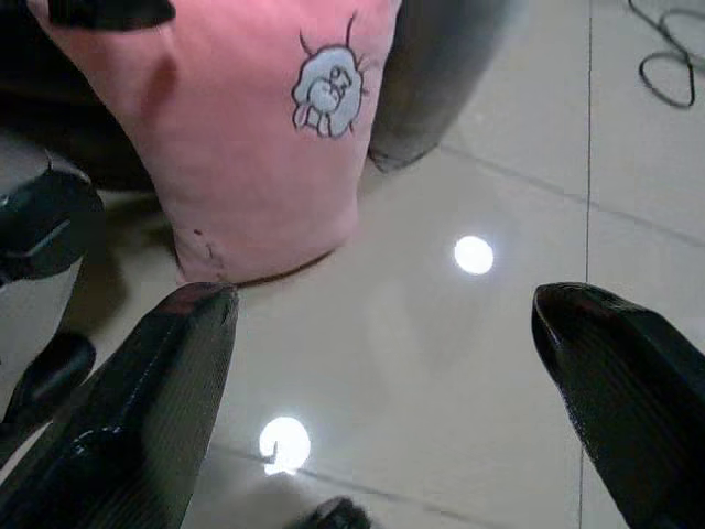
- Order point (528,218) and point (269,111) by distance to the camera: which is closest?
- Should be point (269,111).
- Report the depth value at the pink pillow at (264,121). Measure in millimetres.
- Estimated at 355 millimeters.
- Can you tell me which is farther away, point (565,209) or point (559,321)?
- Farther: point (565,209)
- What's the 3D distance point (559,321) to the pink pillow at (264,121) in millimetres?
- Estimated: 310 millimeters.
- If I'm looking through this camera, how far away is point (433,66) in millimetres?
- I'd say 512 millimeters.
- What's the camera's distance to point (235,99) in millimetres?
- Approximately 333 millimeters.
